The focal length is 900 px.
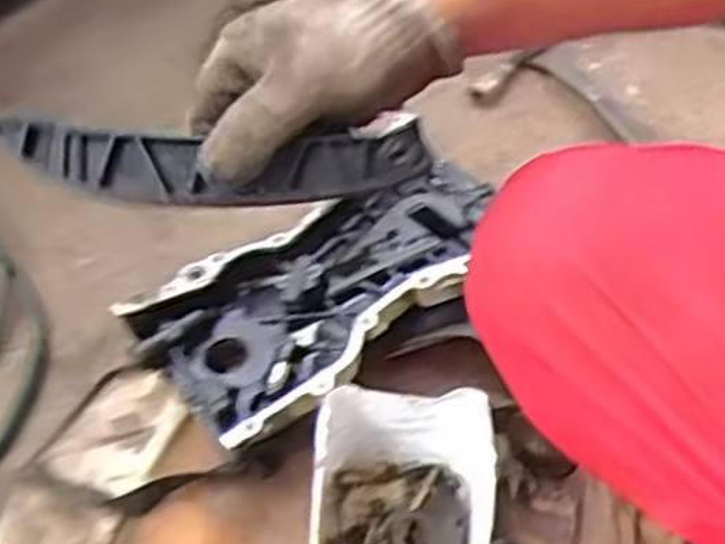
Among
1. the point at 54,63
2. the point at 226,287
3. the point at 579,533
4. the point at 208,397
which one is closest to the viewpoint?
the point at 579,533

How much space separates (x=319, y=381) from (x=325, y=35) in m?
0.345

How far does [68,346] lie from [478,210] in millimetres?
407

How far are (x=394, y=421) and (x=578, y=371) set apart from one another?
304 mm

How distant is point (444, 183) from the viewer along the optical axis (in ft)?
2.938

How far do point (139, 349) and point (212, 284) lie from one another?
0.298 ft

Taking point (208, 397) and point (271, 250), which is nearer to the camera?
point (208, 397)

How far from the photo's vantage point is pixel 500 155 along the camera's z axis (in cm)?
103.1

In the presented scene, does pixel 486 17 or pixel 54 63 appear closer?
pixel 486 17

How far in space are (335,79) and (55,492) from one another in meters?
0.466

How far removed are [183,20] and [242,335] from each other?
26.06 inches

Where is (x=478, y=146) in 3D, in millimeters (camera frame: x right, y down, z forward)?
(130, -139, 1016)

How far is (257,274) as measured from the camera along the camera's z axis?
0.831 metres

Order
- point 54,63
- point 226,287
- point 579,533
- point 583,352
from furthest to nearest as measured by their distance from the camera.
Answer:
1. point 54,63
2. point 226,287
3. point 579,533
4. point 583,352

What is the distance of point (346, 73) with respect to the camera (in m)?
0.419

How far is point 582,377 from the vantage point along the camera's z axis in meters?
0.405

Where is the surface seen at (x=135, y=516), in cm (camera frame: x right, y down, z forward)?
(-17.3, 18.7, 69.0)

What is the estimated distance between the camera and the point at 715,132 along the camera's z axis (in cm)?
107.5

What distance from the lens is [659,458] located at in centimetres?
40.6

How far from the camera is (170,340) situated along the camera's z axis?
77.8 centimetres

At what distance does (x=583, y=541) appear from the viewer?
26.08 inches

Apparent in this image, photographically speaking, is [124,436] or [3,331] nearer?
[124,436]

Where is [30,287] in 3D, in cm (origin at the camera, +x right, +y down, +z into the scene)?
(-32.6, 1.6, 90.9)
